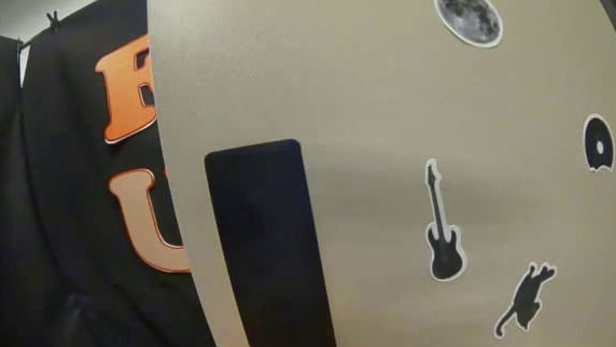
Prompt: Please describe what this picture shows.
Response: The picture shows a tilted view of a panel bearing several stickers, including a guitar, a cat and a moon, and a black rectangular strip, with large orange letters partly visible beside it.

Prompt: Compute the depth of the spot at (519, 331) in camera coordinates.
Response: 17.3 cm

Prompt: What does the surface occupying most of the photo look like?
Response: It is a smooth, plain beige or greyish surface.

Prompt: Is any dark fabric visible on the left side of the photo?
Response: Yes, there is.

